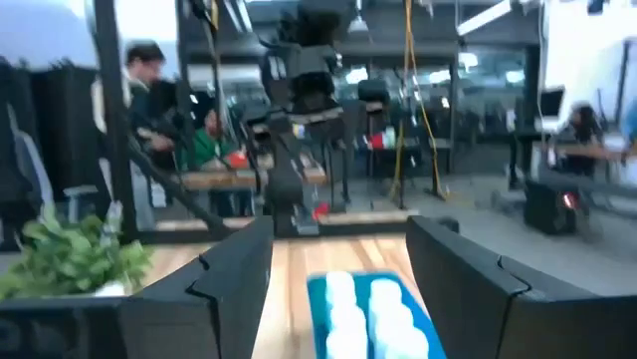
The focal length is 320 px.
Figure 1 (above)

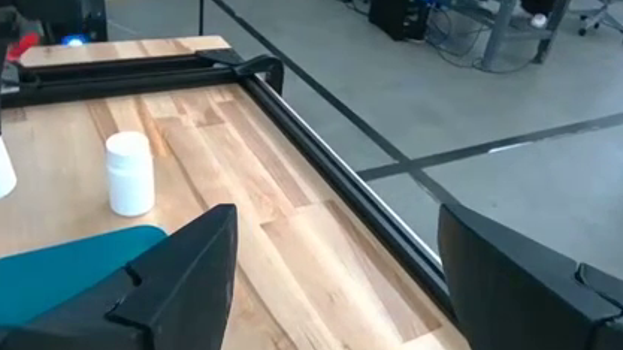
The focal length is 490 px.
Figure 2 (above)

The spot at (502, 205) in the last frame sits 2.08 m from the camera.
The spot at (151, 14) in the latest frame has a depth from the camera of 3.34 m.
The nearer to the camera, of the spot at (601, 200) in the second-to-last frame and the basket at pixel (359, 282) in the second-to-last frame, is the basket at pixel (359, 282) in the second-to-last frame.
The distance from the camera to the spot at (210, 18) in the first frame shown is 2.57 m.
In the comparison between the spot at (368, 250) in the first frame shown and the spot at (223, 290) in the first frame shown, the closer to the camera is the spot at (223, 290) in the first frame shown.
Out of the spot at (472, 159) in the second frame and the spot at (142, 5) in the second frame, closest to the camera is the spot at (472, 159) in the second frame.
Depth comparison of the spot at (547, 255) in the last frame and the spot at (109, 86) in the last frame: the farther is the spot at (109, 86) in the last frame.
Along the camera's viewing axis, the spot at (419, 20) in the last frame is 3.53 m out.
